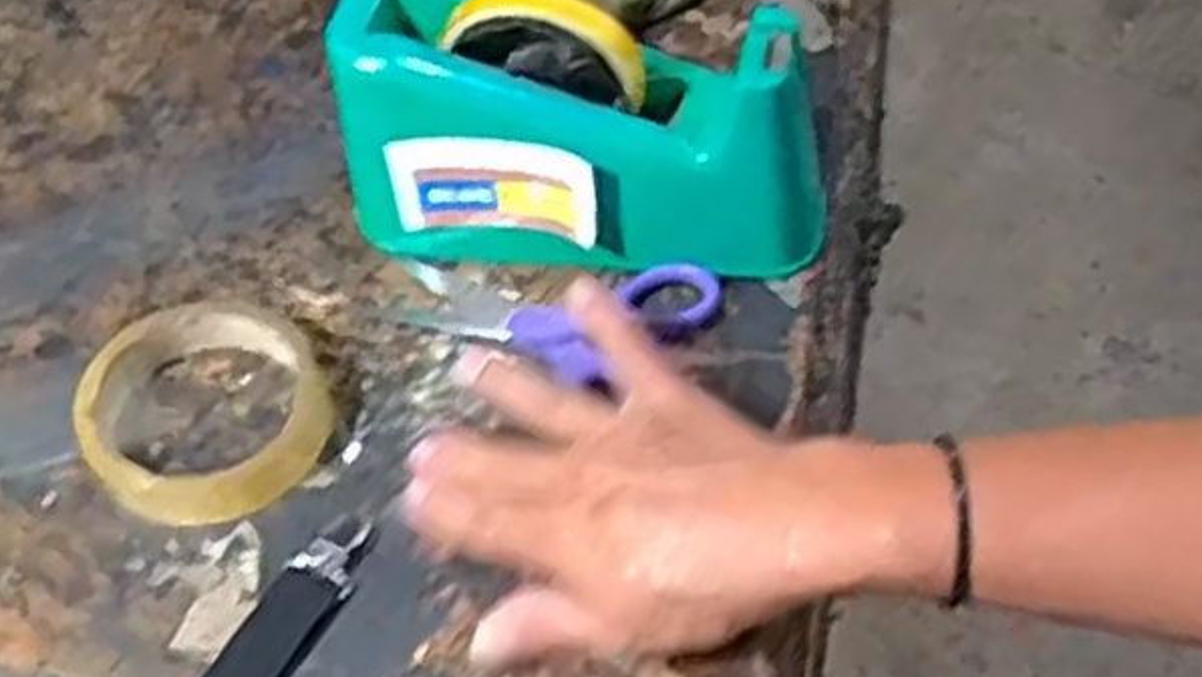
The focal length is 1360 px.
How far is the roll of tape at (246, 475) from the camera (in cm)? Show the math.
Opposite edges: (71, 415), (340, 415)
Real size: about 10.7 cm
Size in pixels = 340 - 71 = 269 px
Distance from the camera = focal length * real size / size in pixels = 1360 * 10.7 / 269 = 54.1 cm
